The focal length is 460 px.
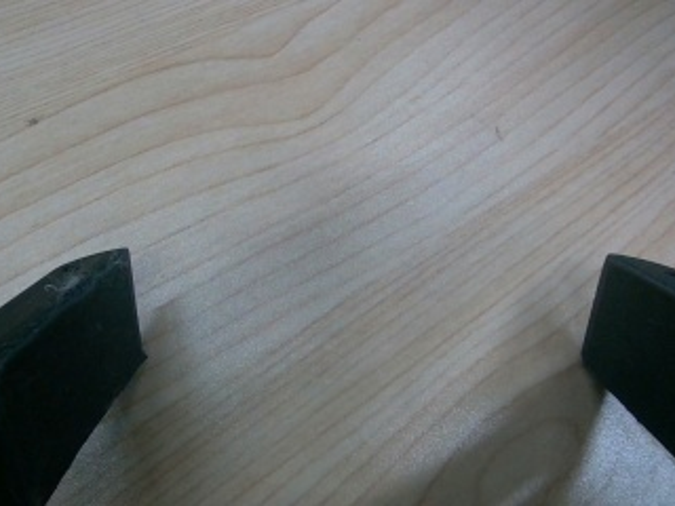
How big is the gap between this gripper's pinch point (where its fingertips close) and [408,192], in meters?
0.026

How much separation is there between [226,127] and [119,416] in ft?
0.243

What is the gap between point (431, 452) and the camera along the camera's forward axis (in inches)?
3.52

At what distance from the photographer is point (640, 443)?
0.303 ft

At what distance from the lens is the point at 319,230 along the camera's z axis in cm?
10.9

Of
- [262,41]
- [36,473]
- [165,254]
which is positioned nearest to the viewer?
[36,473]

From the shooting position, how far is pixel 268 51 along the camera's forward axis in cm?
13.2

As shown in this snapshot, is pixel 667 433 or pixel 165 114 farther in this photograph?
pixel 165 114

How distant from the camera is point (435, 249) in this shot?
108 mm

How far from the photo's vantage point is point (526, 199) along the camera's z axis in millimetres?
115

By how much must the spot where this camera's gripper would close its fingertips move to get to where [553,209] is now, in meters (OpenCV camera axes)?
(0.048, -0.018, 0.000)

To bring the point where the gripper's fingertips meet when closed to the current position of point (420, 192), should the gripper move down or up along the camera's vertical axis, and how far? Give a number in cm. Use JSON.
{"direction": "up", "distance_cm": 2.2}

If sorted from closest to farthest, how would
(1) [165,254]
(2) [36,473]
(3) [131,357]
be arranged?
(2) [36,473], (3) [131,357], (1) [165,254]

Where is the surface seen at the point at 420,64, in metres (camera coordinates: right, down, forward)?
(0.024, -0.054, 0.133)

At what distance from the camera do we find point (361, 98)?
126 millimetres

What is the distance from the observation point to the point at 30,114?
120 mm

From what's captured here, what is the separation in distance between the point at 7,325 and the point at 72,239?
0.052 meters

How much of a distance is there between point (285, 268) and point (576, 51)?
0.357 feet

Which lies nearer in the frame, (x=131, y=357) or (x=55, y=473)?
(x=55, y=473)

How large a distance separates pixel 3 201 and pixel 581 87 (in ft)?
0.512

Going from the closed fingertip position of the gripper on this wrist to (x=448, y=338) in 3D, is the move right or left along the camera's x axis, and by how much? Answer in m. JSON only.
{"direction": "right", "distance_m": 0.019}

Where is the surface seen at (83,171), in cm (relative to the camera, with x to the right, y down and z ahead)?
(-6.4, -2.1, 11.3)

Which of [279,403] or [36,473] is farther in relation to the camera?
[279,403]

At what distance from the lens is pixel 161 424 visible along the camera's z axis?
89mm

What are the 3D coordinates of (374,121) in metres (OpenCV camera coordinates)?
(0.010, -0.035, 0.123)

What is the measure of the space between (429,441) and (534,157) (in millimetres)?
76
